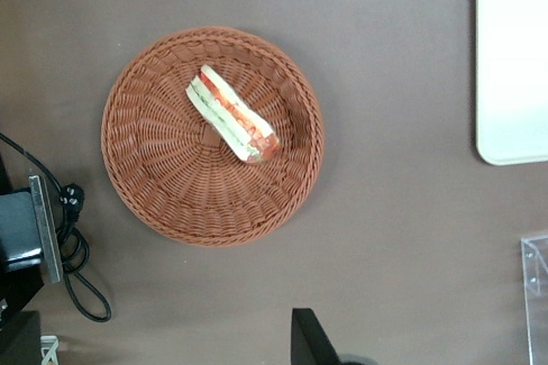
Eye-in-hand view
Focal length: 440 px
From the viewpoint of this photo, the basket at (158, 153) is 62 cm away.
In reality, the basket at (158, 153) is 29 cm wide.
